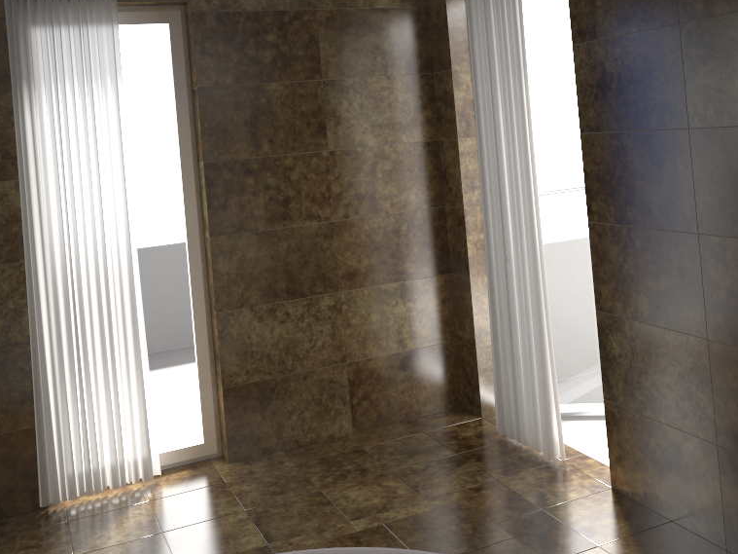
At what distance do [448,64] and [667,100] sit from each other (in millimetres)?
1555

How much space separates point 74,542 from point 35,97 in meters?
1.82

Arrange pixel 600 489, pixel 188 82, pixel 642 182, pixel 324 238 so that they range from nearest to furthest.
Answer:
pixel 642 182
pixel 600 489
pixel 188 82
pixel 324 238

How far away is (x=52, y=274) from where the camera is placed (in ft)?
12.2

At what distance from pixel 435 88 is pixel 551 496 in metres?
2.05

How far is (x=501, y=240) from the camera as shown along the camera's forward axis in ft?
12.9

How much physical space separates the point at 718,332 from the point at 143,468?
8.27 ft

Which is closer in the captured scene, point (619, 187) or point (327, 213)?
point (619, 187)

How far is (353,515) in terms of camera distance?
3560 mm

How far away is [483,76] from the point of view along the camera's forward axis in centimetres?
385

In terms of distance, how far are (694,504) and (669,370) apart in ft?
1.52

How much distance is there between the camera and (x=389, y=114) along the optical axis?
4.30 metres

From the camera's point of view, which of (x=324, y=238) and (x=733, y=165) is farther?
(x=324, y=238)

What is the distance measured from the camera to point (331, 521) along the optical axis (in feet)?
11.6

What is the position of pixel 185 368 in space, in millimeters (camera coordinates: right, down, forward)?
(-1274, 614, 6044)

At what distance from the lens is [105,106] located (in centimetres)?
371

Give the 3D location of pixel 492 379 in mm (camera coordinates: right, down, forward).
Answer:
(636, 510, 4497)

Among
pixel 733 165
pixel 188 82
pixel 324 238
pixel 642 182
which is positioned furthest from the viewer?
pixel 324 238

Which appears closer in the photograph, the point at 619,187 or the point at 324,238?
the point at 619,187

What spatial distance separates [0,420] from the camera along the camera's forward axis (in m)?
3.77

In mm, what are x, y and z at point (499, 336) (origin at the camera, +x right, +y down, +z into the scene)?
(620, 271, 4117)

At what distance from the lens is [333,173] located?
4223mm

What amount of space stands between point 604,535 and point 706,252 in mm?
1096
